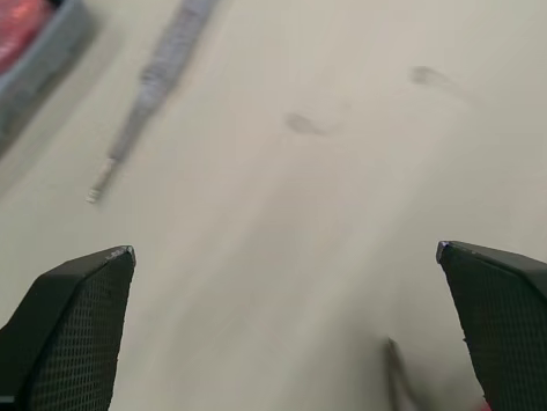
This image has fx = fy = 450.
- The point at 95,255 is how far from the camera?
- The distance between the lens and the point at 95,255 is 0.09 m.
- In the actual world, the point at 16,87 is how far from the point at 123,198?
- The straight-line distance between the point at 16,87 and the point at 123,198 is 0.07 m.
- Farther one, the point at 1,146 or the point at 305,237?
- Measured from the camera, the farther of the point at 1,146 and the point at 305,237 is the point at 1,146.
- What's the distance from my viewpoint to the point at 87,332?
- Looking through the camera, the point at 87,332 is about 0.07 m away.
